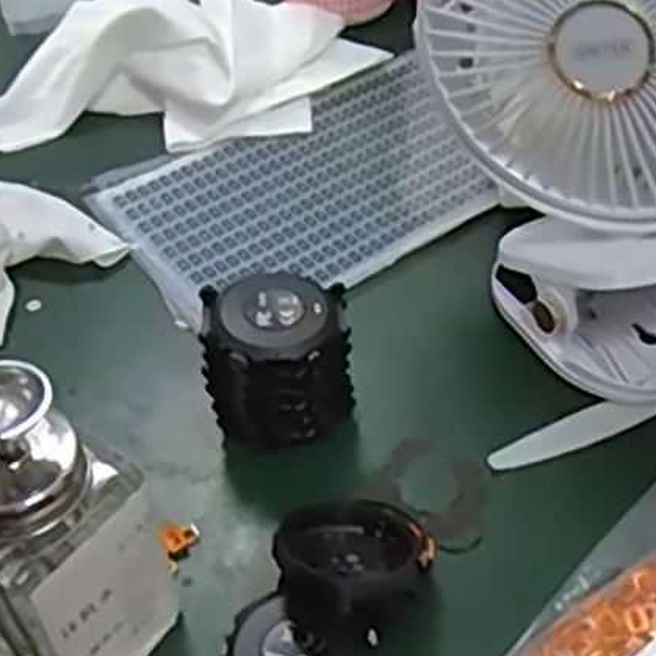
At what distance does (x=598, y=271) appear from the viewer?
0.383 metres

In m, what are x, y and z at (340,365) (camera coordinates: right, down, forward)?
(0.005, 0.014, 0.369)

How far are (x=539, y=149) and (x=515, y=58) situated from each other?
38mm

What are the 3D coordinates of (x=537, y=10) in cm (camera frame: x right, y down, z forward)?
(7.9, -11.9, 36.1)

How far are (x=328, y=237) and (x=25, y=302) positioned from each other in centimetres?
14.0

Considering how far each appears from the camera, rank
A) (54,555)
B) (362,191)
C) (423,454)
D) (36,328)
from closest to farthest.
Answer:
(54,555) → (423,454) → (36,328) → (362,191)

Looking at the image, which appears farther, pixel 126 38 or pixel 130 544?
pixel 126 38

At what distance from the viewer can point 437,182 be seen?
0.490m

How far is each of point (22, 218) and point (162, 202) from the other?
0.065 metres

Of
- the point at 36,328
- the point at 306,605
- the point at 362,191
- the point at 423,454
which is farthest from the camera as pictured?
the point at 362,191

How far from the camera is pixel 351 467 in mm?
381

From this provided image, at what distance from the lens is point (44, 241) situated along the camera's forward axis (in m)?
0.453

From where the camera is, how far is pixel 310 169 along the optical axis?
498 millimetres

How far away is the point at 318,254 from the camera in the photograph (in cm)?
45.4

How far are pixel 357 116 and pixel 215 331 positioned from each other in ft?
0.720

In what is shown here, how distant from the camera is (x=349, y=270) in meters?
0.444

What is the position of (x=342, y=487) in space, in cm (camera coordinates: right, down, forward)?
(0.5, 6.0, 37.1)

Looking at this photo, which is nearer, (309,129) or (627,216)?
(627,216)

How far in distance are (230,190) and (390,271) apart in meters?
0.096

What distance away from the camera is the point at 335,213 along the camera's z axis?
0.475 m

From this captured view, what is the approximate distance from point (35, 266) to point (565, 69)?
255 millimetres

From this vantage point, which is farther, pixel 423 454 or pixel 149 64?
pixel 149 64

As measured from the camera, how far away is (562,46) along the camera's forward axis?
34.7cm
